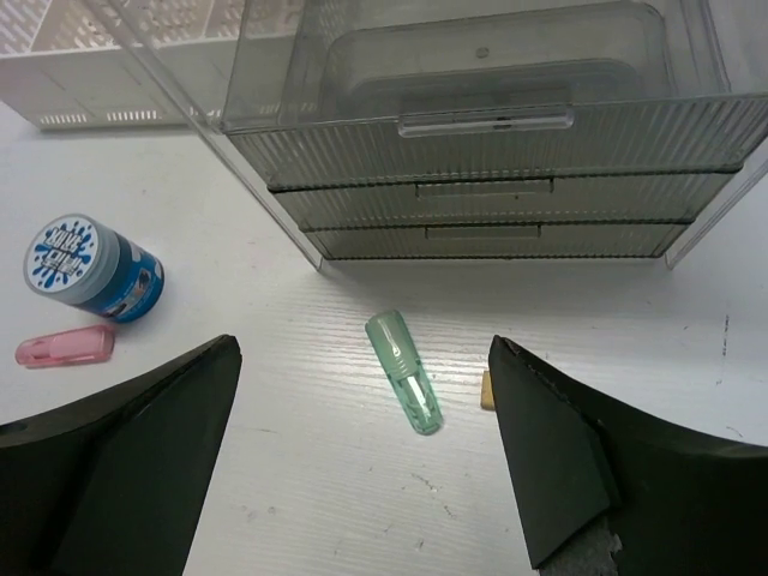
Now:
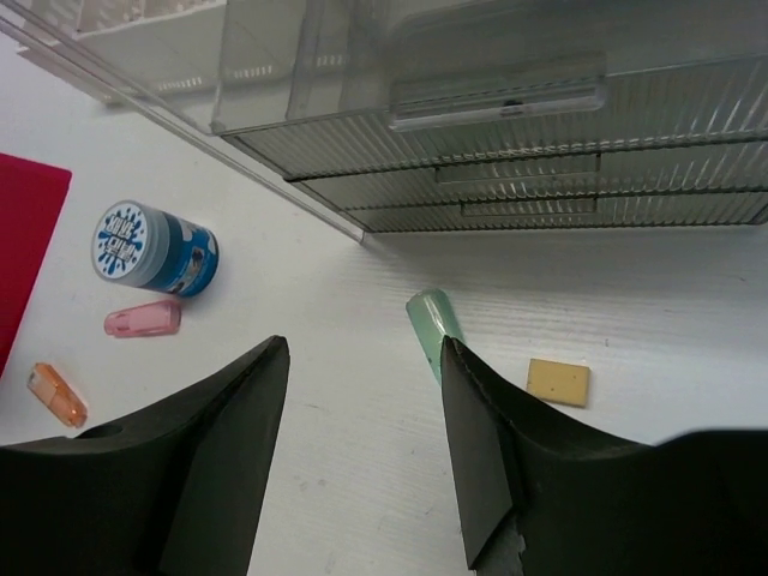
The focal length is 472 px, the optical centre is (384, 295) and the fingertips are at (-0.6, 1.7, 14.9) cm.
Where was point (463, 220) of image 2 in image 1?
[424, 246]
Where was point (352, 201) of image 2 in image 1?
[324, 219]
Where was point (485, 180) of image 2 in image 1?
[456, 199]
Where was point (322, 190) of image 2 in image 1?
[300, 204]
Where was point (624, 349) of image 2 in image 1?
[562, 362]
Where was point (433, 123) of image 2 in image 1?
[437, 130]
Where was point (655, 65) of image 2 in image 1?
[608, 99]
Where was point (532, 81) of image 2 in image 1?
[516, 104]
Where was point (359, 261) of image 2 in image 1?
[316, 287]
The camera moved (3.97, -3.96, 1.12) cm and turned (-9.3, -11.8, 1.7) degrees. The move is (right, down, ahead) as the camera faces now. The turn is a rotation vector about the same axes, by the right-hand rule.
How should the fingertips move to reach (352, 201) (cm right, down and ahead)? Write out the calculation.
In image 1: (324, 219)
Lens distortion: small
With the camera's turn undone = (324, 219) rotated by (9.3, 11.8, -1.7) degrees = (418, 138)
Parallax in x = 418 - 352 = 66 px
Pixels from centre = 418 - 384 = 34 px
Depth = (focal length * move right - pixels from centre * move ahead) / parallax = (472 * 3.97 - 34 * 1.12) / 66 = (1873.84 - 38.08) / 66 = 1835.76 / 66 = 27.8 cm
Right of the camera = (x - centre x) * depth / focal length = (352 - 384) * 27.8 / 472 = -1.9 cm
Down from the camera = (y - centre y) * depth / focal length = (201 - 295) * 27.8 / 472 = -5.5 cm
Offset = (right, down, depth) - fingertips = (-1.9, -5.5, 27.8) - (-0.6, 1.7, 14.9) = (-1.3, -7.2, 12.9) cm
Is that point where the fingertips would close? no
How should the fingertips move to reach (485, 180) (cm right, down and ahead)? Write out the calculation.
In image 1: (456, 199)
Lens distortion: small
With the camera's turn undone = (456, 199) rotated by (9.3, 11.8, -1.7) degrees = (562, 104)
Parallax in x = 562 - 485 = 77 px
Pixels from centre = 562 - 384 = 178 px
Depth = (focal length * move right - pixels from centre * move ahead) / parallax = (472 * 3.97 - 178 * 1.12) / 77 = (1873.84 - 199.36) / 77 = 1674.48 / 77 = 21.7 cm
Right of the camera = (x - centre x) * depth / focal length = (485 - 384) * 21.7 / 472 = 4.6 cm
Down from the camera = (y - centre y) * depth / focal length = (180 - 295) * 21.7 / 472 = -5.3 cm
Offset = (right, down, depth) - fingertips = (4.6, -5.3, 21.7) - (-0.6, 1.7, 14.9) = (5.2, -7.0, 6.8) cm
Is that point where the fingertips would close? no
